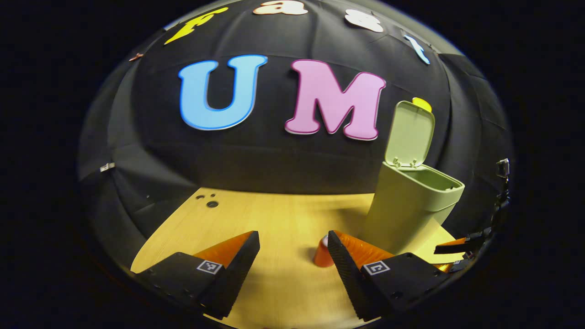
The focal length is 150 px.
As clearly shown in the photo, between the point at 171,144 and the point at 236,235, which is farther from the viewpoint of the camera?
the point at 171,144

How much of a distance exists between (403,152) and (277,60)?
1.728ft

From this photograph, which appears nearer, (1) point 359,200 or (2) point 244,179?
(2) point 244,179

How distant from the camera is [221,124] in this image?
1.422ft

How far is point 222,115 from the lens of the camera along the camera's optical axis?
0.423m

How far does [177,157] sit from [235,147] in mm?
281

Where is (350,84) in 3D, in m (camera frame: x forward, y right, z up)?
(0.417, 0.210, 0.347)

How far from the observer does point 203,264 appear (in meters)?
0.064

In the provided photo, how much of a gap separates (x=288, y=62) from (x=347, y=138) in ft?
1.256

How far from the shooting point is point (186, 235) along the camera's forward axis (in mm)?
332

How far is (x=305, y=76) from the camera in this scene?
0.406 m

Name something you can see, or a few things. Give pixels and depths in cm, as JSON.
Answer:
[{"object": "can", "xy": [322, 253], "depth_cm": 27.0}, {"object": "desktop", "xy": [256, 219], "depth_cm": 47.9}, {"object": "bin", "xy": [411, 206], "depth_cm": 20.4}]

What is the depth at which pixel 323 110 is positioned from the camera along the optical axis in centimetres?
45.6

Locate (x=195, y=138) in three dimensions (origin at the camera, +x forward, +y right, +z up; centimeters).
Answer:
(45.3, -36.4, 13.0)

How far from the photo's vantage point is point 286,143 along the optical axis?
0.505 meters

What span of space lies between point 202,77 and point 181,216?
0.593 m

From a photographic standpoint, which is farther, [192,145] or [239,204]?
[239,204]

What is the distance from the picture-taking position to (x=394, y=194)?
262 millimetres
